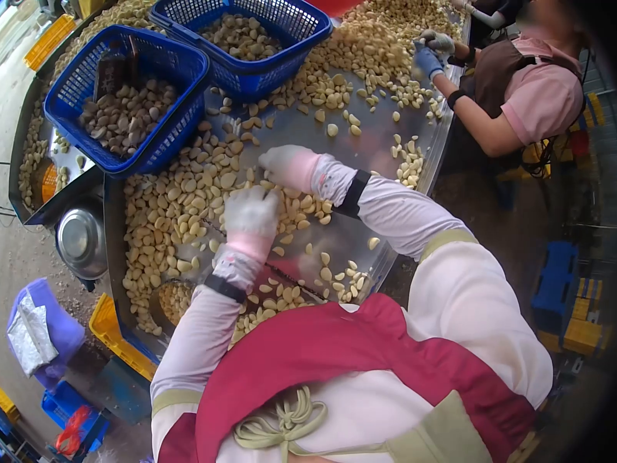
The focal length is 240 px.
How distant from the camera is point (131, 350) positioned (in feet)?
1.750

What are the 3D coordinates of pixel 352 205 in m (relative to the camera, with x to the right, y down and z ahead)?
(0.067, -0.040, 0.354)

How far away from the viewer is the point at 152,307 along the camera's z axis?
17.52 inches

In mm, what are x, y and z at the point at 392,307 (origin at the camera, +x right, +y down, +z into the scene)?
(92, 81, 235)

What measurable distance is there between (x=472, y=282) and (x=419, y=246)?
113 mm

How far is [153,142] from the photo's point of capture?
0.820 ft

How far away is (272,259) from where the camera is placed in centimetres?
57.8

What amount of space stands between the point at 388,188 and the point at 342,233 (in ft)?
0.997

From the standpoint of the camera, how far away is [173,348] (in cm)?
25.0

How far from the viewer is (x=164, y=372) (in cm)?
22.3

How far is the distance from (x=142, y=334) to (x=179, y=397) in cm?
27.5

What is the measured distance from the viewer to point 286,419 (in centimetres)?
13.5

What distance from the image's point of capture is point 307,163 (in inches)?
14.44

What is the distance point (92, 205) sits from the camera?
1.176 ft

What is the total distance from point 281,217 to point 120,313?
394 mm

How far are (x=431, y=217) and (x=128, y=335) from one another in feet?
1.937

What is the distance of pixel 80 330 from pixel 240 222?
1402 mm

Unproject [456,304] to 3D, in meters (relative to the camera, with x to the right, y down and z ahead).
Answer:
(0.161, 0.077, 0.208)
